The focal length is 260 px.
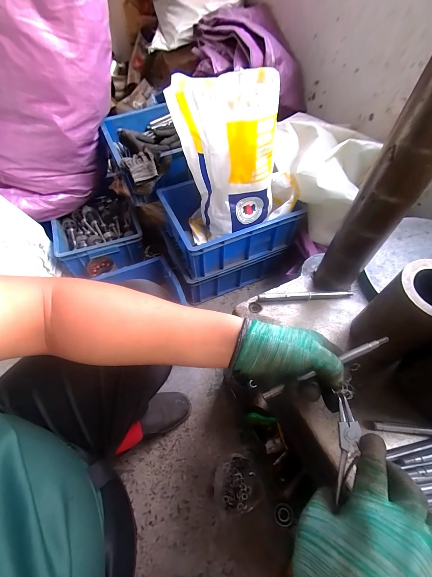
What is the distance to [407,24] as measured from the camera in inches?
29.82

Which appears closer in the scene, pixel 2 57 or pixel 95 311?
pixel 95 311

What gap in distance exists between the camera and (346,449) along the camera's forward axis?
0.247m

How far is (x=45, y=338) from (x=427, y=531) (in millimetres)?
421

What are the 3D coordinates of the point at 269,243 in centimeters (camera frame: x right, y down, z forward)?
(18.0, -14.1, 86.8)

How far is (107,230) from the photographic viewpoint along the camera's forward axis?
1034mm

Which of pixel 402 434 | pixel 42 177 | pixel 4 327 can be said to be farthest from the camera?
pixel 42 177

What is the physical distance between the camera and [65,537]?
219mm

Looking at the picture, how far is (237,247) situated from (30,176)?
0.683 metres

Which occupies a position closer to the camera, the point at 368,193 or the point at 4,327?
the point at 4,327

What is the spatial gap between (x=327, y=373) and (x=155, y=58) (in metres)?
1.365

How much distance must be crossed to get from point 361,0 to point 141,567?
1.571 metres

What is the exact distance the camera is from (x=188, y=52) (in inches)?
42.51

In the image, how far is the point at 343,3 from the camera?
83.9cm

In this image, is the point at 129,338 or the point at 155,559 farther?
the point at 155,559

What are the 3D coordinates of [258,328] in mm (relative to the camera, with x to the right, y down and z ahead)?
(49, 49, 295)

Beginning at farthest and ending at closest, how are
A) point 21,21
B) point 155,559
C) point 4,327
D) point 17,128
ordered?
point 17,128
point 21,21
point 155,559
point 4,327

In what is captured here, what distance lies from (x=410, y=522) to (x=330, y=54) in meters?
1.221

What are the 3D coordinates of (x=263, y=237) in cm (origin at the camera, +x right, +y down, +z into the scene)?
(15.3, -15.2, 83.5)

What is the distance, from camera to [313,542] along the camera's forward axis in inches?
7.70

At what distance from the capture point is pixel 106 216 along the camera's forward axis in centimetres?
105.8

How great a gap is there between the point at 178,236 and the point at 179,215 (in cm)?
17.9

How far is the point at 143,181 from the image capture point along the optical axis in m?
0.771
